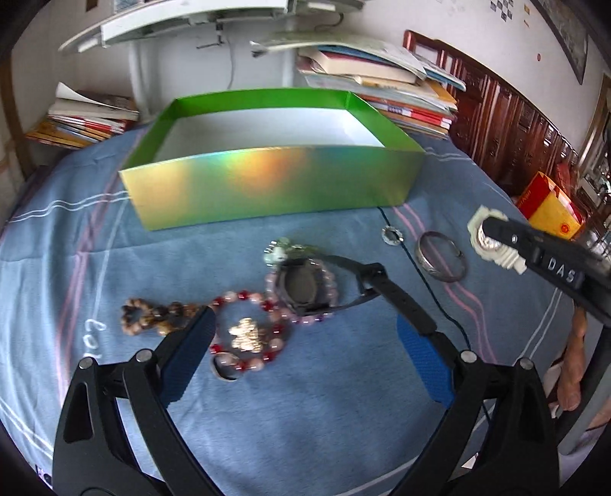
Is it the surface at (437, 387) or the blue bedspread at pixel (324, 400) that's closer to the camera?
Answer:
The surface at (437, 387).
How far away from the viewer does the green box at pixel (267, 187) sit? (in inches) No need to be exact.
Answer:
7 inches.
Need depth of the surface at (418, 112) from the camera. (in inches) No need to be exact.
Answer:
15 inches.
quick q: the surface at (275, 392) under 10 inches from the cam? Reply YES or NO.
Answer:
YES.
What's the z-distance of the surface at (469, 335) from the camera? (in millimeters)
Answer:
153 millimeters.
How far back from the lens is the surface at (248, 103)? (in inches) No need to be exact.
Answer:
12 inches.
